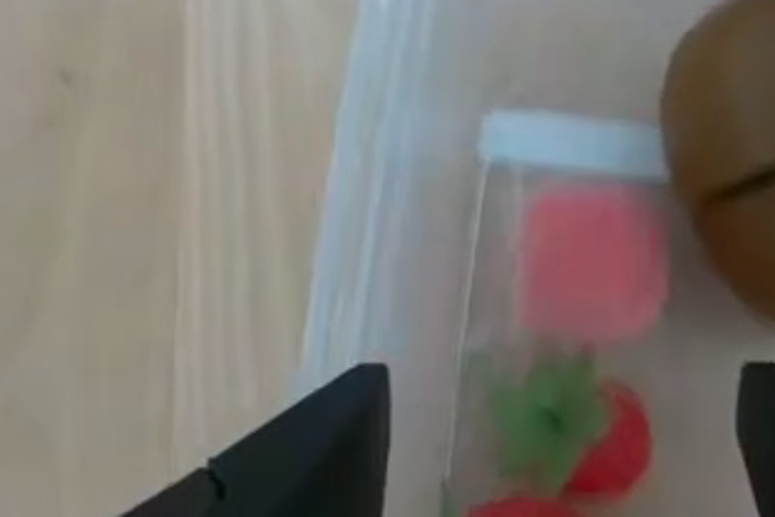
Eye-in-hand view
Judging by the image, how wide do you think the green spiky plant at pixel [550, 408] is in inches? Roughly is fine.
1 inch.

From where this photo was taken, how far away is the green spiky plant at pixel [550, 408] in inches? Roughly is fine.
6 inches.

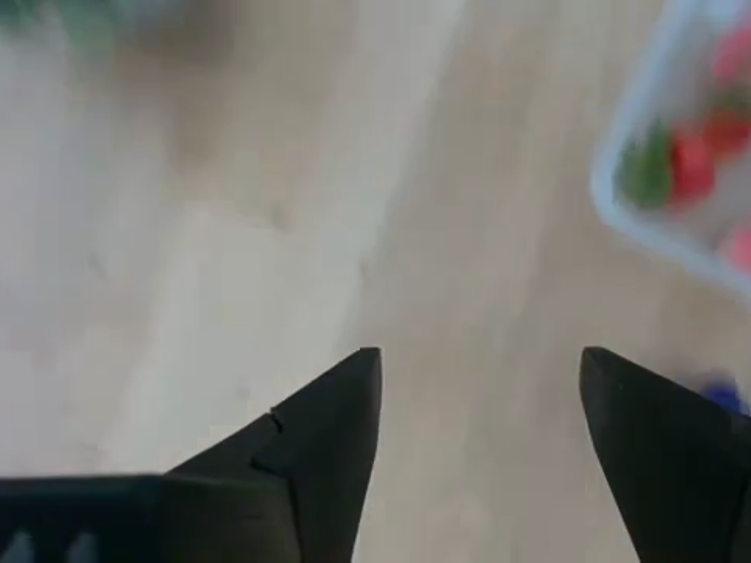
From where this photo was taken, how far away is the red strawberry at pixel [693, 163] in inches? Roughly is fine.
9 inches.

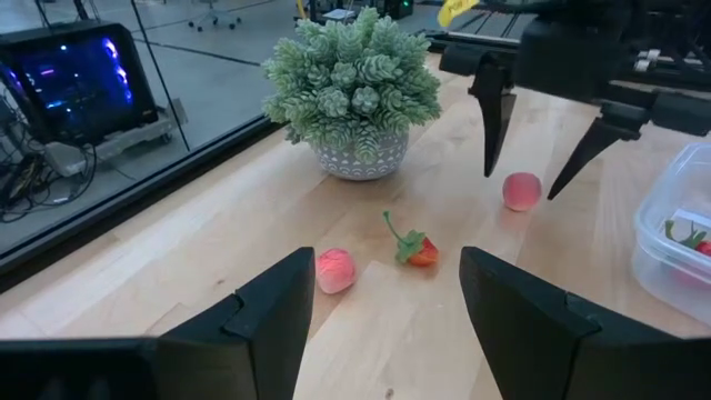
From where this photo was taken, how far away is the pink-red ball at pixel [522, 183] in inches? Roughly is fine.
12 inches.

